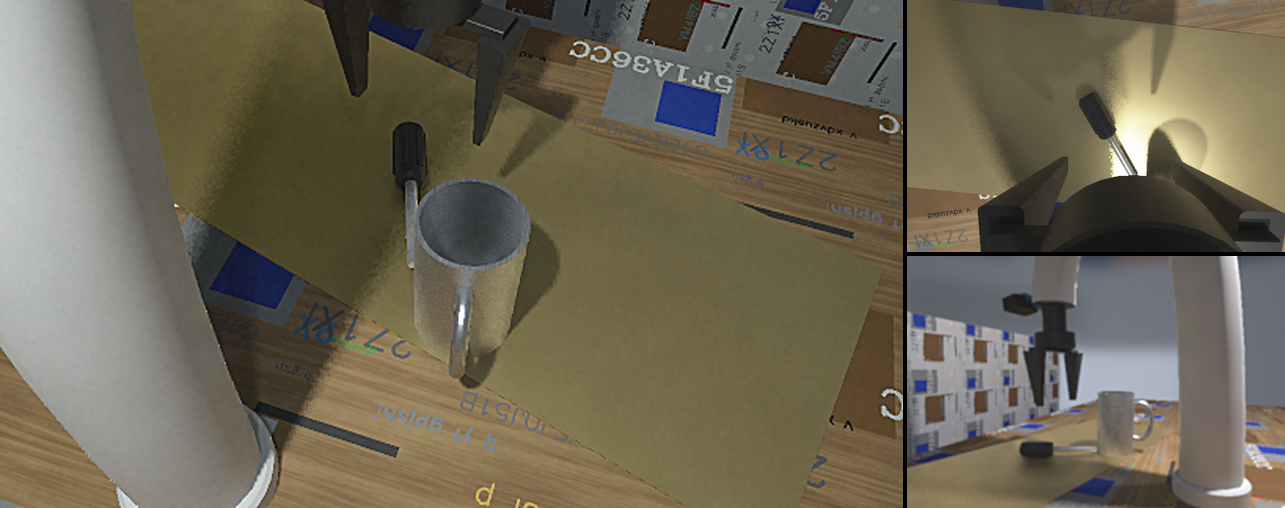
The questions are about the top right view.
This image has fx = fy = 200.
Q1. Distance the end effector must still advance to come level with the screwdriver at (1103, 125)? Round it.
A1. Looks like 0.07 meters.

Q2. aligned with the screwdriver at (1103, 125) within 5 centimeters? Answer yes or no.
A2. yes

